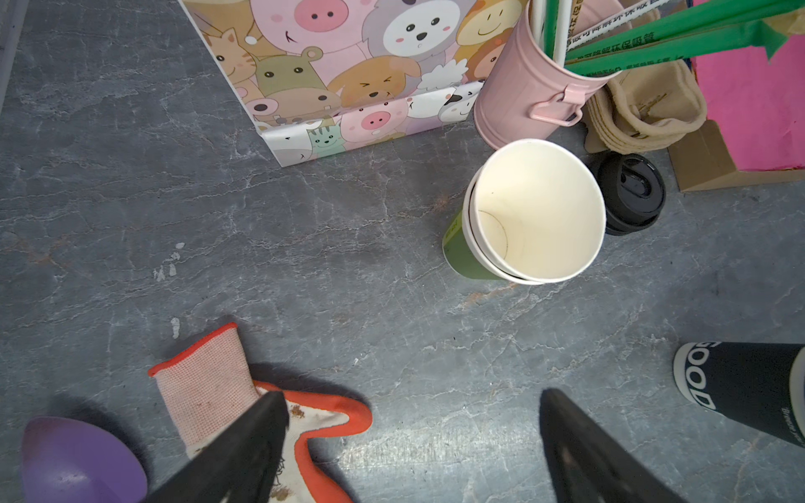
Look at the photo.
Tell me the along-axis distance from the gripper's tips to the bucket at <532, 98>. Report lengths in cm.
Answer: Something like 21.4 centimetres.
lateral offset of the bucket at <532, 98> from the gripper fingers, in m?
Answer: Just about 0.111 metres right.
